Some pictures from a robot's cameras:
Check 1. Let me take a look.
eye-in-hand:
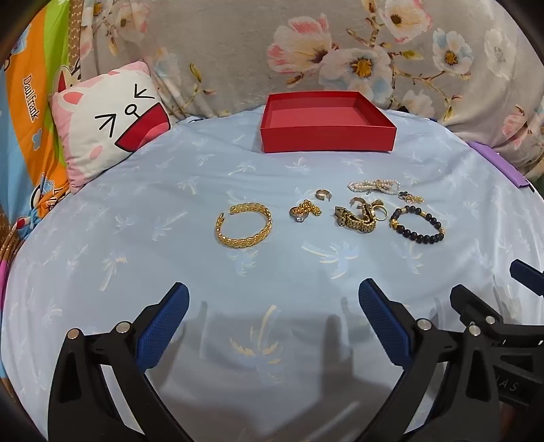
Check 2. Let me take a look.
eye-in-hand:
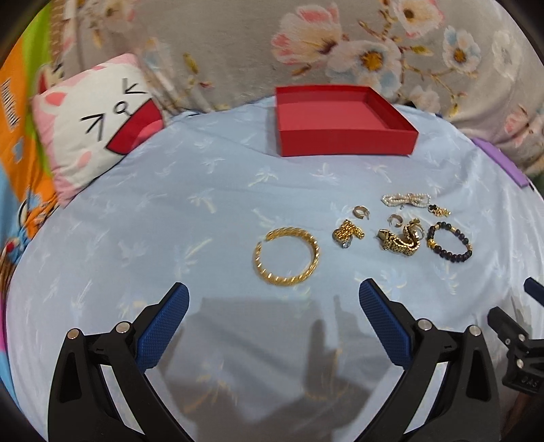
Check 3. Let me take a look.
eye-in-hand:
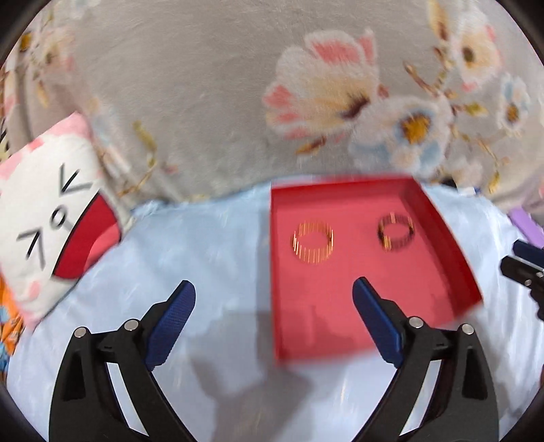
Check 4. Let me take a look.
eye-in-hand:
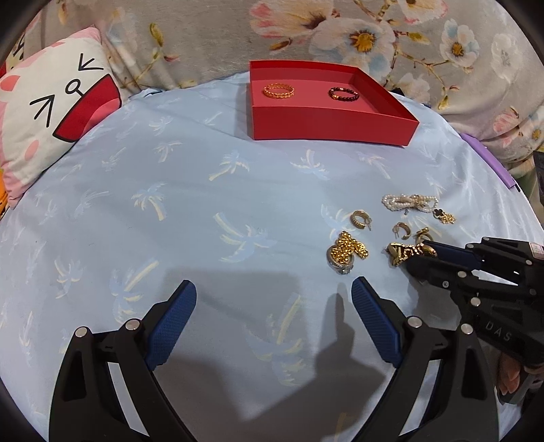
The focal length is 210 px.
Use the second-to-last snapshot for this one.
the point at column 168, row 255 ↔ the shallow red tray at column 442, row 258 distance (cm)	41
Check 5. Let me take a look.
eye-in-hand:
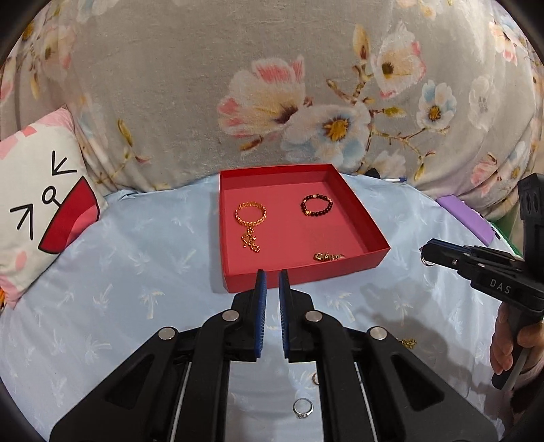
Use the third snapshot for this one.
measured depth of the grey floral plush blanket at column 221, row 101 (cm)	27
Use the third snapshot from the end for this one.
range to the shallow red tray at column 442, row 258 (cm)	22
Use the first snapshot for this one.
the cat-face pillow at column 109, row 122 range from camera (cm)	37
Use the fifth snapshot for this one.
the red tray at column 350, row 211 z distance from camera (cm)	38
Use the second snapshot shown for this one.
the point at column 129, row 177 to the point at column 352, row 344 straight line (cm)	42
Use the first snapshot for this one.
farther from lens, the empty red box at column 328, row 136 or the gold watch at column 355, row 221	empty red box
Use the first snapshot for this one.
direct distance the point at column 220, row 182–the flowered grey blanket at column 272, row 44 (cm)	44
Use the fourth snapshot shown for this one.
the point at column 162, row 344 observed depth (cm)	7
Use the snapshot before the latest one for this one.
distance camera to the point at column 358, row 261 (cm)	14
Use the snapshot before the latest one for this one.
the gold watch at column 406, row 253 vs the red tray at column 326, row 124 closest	gold watch
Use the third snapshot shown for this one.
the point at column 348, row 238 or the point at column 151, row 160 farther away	point at column 151, row 160
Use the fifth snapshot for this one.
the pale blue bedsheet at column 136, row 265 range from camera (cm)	28
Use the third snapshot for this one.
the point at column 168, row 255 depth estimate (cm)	29
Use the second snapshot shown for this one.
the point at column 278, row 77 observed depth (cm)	46
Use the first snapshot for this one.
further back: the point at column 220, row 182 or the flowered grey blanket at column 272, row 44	flowered grey blanket at column 272, row 44
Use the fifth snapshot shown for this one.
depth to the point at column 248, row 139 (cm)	43
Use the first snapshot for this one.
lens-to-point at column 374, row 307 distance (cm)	9
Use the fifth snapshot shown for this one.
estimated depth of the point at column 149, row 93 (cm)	30
